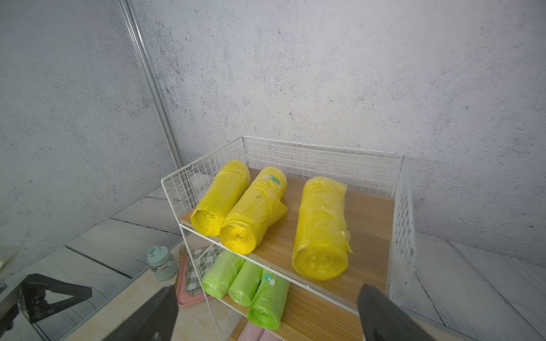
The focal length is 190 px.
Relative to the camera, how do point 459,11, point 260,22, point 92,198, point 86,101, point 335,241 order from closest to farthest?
1. point 335,241
2. point 459,11
3. point 260,22
4. point 86,101
5. point 92,198

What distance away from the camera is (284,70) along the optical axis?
0.447 meters

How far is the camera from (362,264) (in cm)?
21.3

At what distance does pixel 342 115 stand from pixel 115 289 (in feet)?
2.908

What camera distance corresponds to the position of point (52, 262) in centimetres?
54.8

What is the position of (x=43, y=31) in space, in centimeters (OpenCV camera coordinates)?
(-55.0, -34.3, 46.9)

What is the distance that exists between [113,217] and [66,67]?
427 millimetres

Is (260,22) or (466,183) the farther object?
(260,22)

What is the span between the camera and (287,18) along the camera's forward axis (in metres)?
0.396

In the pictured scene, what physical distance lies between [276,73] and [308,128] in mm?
143

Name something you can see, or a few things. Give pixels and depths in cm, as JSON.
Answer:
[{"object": "teal lid", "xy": [159, 256], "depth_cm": 65.0}]

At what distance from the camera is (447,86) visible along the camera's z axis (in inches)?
12.63

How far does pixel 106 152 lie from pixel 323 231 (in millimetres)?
727

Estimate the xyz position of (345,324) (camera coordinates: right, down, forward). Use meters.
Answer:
(0.122, 0.213, 0.305)

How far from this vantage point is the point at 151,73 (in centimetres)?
66.4

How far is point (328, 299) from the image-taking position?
0.643ft

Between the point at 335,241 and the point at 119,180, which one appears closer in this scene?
the point at 335,241

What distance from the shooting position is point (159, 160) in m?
0.761
